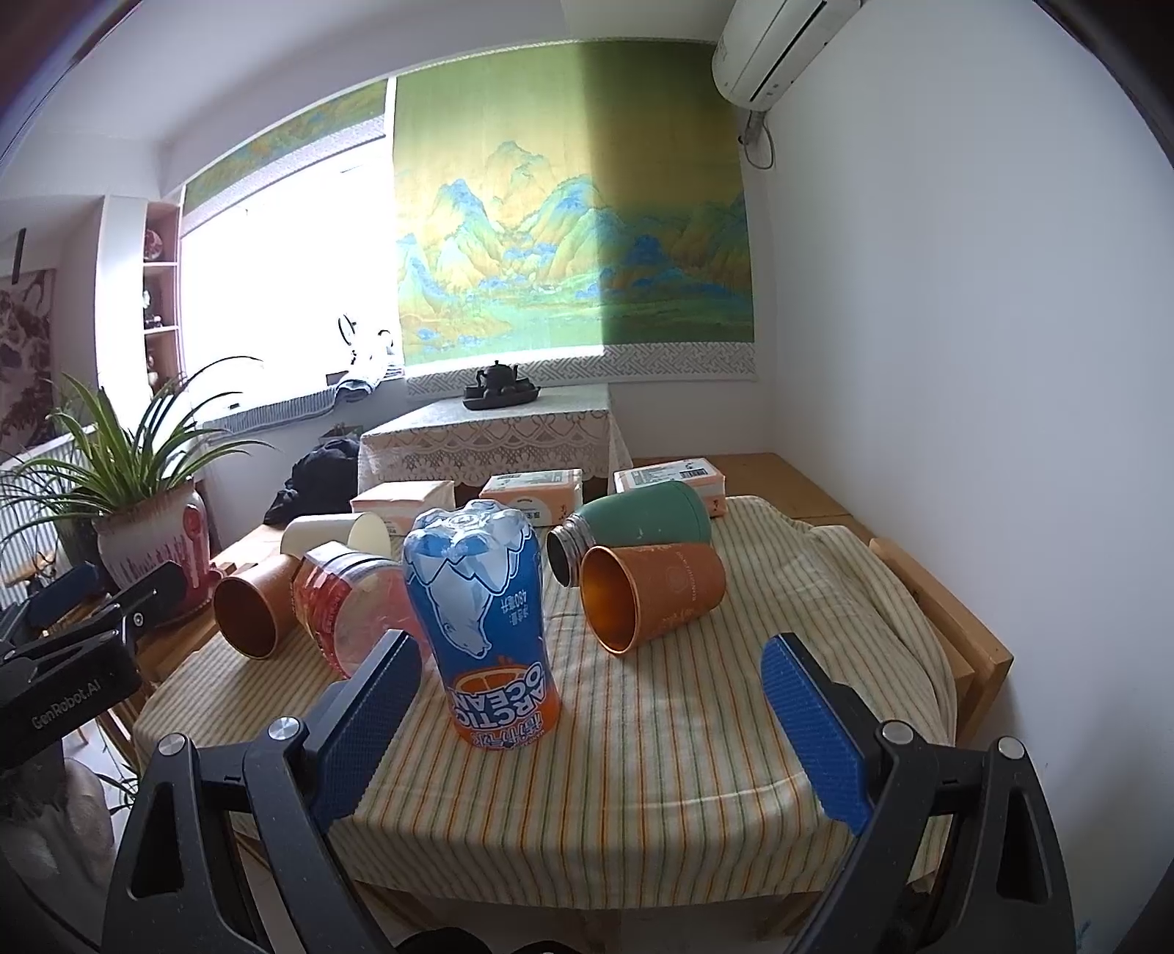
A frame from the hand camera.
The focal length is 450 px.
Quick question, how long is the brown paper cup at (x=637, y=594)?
10.0 cm.

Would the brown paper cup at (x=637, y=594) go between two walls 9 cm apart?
Yes.

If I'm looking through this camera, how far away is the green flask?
35.1 cm.

